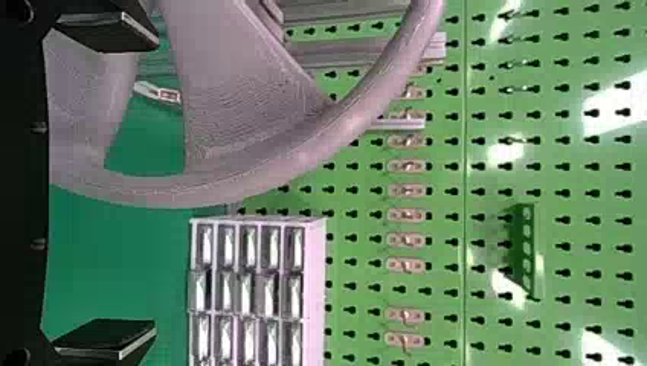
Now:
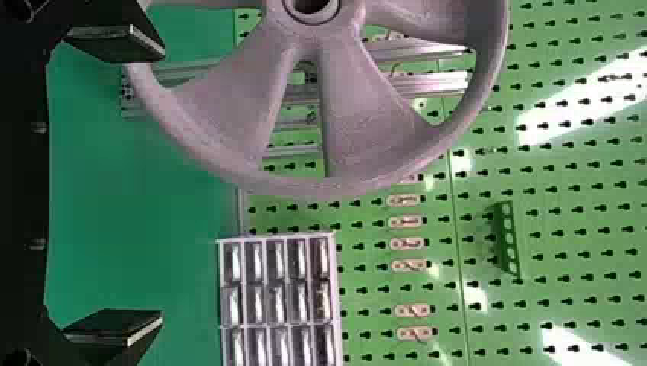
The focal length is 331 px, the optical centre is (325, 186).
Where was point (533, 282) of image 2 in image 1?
[553, 301]
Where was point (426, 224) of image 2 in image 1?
[430, 221]
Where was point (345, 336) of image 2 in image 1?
[328, 332]
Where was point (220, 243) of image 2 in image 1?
[194, 223]
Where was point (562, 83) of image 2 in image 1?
[627, 59]
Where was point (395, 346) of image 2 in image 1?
[381, 351]
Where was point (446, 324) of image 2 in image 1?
[441, 335]
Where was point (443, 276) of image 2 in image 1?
[444, 282]
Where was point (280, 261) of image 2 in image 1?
[251, 248]
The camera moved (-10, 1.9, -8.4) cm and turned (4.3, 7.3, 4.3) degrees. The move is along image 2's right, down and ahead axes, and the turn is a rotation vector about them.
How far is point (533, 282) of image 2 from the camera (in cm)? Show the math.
In image 1: (553, 301)
Lens distortion: small
Corrected for the turn = (553, 301) rotated by (-4.3, -7.3, -4.3) degrees = (509, 304)
Parallax in x = 509 - 533 = -24 px
Pixels from centre = 509 - 325 = 184 px
Depth = (focal length * move right - pixels from centre * move ahead) / parallax = (331 * (-10) - 184 * (-8.4)) / (-24) = (-3310 - (-1545.6)) / (-24) = -1764.4 / (-24) = 73.5 cm
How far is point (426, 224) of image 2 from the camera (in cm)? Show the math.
In image 1: (430, 221)
Lens distortion: small
Corrected for the turn = (430, 221) rotated by (-4.3, -7.3, -4.3) degrees = (389, 239)
Parallax in x = 389 - 426 = -37 px
Pixels from centre = 389 - 325 = 64 px
Depth = (focal length * move right - pixels from centre * move ahead) / parallax = (331 * (-10) - 64 * (-8.4)) / (-37) = (-3310 - (-537.6)) / (-37) = -2772.4 / (-37) = 74.9 cm
